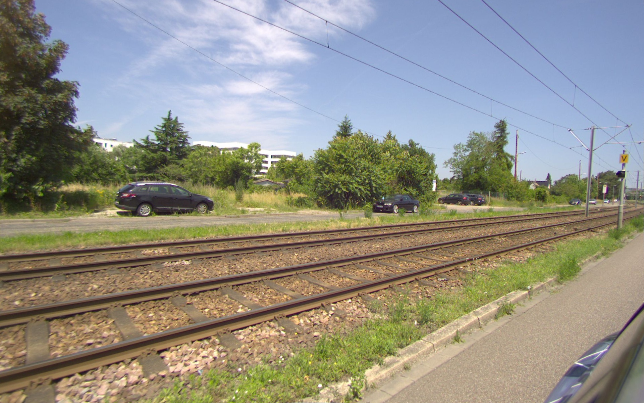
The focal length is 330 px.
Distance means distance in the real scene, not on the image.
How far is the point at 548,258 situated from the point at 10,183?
1750 cm

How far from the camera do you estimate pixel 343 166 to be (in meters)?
22.8

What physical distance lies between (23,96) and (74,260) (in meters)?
9.85

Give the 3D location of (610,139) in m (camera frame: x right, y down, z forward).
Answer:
(23.67, -4.52, 26.92)

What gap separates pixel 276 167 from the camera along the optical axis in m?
45.2

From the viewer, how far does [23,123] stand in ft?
43.2

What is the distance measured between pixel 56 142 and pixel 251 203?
1079 centimetres

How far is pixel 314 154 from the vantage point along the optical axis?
77.3 feet

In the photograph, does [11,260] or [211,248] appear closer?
[11,260]

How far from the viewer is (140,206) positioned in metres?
14.9

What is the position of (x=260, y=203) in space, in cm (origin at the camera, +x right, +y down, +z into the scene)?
(-381, 39, 2207)

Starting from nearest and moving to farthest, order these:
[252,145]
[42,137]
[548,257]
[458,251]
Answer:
[548,257], [458,251], [42,137], [252,145]

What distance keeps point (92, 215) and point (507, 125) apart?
76.5m

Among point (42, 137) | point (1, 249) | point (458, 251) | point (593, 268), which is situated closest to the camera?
point (1, 249)

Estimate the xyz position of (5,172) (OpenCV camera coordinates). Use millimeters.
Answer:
(-11693, -922, 12477)

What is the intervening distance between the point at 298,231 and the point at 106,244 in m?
5.03

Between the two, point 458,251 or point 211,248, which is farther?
point 458,251

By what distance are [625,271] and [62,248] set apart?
1172 cm

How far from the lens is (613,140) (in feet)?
88.1

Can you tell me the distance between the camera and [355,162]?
953 inches

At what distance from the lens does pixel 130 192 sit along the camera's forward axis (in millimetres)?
14572

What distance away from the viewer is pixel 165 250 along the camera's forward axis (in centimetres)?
763

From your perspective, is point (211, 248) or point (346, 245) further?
point (346, 245)
